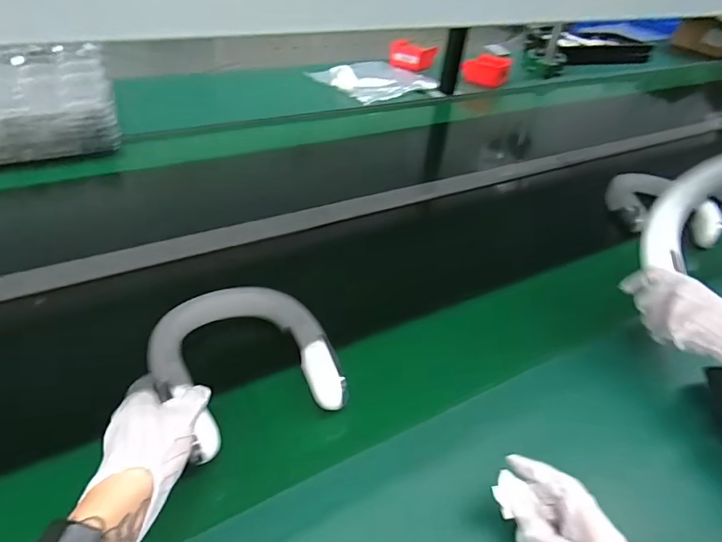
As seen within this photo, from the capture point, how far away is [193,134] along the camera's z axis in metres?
1.126

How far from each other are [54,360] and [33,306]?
78 mm

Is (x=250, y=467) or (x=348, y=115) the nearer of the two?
(x=250, y=467)

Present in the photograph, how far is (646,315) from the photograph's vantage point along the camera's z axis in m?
0.570

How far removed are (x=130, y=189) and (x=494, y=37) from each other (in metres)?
1.565

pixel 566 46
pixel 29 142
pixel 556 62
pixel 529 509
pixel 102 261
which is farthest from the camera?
pixel 566 46

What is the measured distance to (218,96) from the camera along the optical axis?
1155mm

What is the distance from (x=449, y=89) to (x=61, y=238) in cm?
111.1

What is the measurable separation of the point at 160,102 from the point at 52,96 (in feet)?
0.840

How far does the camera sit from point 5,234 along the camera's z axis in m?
0.924

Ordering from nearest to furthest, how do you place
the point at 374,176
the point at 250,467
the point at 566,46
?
the point at 250,467 → the point at 374,176 → the point at 566,46

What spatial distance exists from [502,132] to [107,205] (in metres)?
1.506

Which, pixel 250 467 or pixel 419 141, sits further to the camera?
pixel 419 141

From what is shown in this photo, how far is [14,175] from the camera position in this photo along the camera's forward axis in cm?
85.4

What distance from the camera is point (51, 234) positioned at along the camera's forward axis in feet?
3.209

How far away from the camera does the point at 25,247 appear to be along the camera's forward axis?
3.155ft

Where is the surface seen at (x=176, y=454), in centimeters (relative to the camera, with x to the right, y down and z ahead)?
(-14.1, 14.0, 33.9)

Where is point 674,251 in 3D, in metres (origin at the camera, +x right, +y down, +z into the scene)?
(0.425, -0.026, 0.603)

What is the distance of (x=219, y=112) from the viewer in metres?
1.169

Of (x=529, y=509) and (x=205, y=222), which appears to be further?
(x=205, y=222)

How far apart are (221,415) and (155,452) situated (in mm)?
197

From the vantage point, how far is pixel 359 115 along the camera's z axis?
127.8cm

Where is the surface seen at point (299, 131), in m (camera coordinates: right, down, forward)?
(-0.174, -0.395, 1.260)
